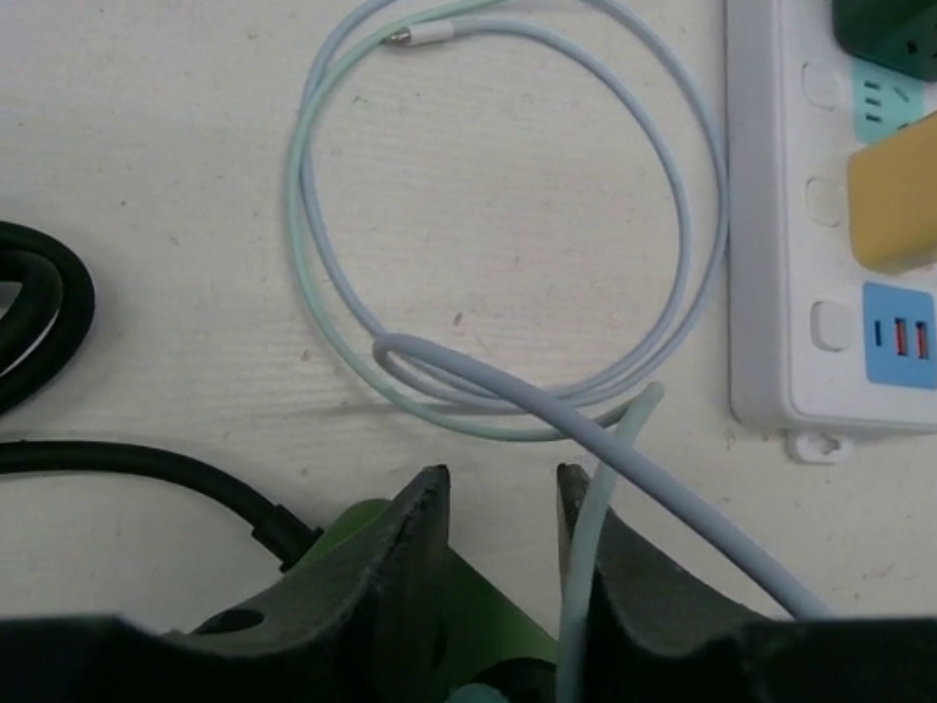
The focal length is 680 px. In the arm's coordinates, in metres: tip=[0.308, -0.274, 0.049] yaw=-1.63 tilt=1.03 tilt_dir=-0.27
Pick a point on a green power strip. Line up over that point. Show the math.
Green power strip: at (927, 11)
Going straight down, the gripper lands at: (455, 476)
Error right in the picture ≈ 0.131 m
Error up in the picture ≈ 0.140 m
Picture right, in the arm's axes = (cos(yaw), sin(yaw)) = (cos(-1.63), sin(-1.63)) = (-0.059, -0.998)
Picture up, in the arm's axes = (-sin(yaw), cos(yaw)) = (0.998, -0.059)
Move = error right × picture right + error up × picture up = 0.131 × (-0.059, -0.998) + 0.140 × (0.998, -0.059) = (0.132, -0.139) m
Goal = tip + move = (0.308, -0.274) + (0.132, -0.139) = (0.440, -0.413) m
Length of the move = √(0.132² + (-0.139)²) = 0.192 m
Lined up before the move (within 0.02 m)? 0.192 ≥ 0.02, so no
